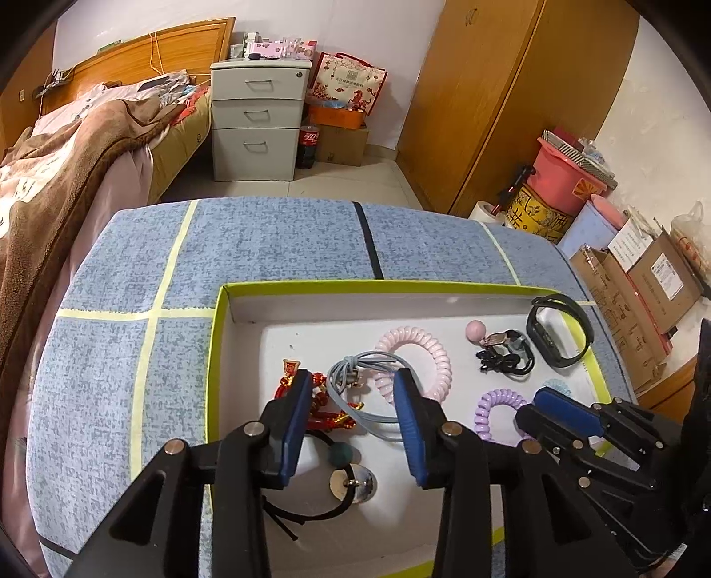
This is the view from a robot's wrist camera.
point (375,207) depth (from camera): 10 inches.
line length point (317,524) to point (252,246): 7 inches.
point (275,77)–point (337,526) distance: 47 inches.
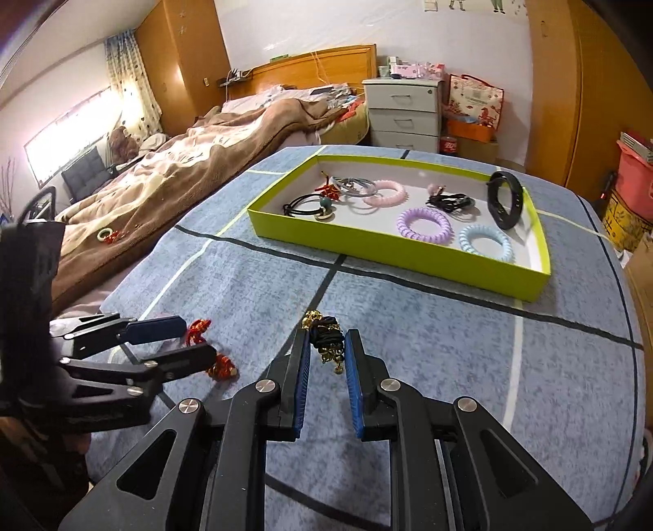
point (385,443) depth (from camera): 4 inches.
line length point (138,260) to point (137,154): 84 inches.
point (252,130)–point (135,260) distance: 34 inches.
